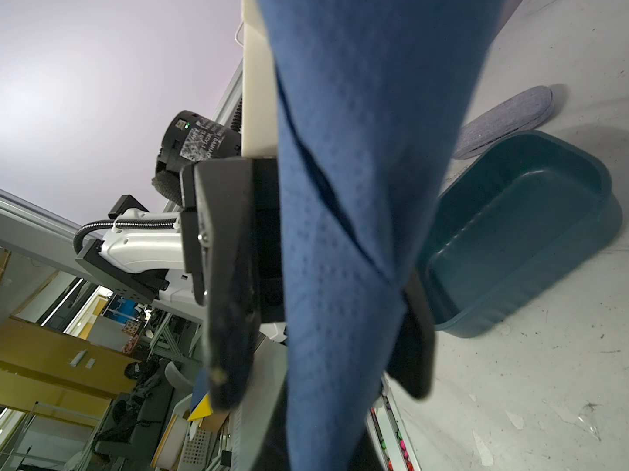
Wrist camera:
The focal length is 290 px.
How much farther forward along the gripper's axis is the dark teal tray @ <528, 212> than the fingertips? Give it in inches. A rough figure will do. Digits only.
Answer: 11
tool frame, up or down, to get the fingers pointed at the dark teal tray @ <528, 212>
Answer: down
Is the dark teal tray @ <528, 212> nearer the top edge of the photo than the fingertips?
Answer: yes
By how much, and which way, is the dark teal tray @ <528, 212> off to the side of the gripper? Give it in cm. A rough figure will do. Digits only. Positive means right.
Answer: 28
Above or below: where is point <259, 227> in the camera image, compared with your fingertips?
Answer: above
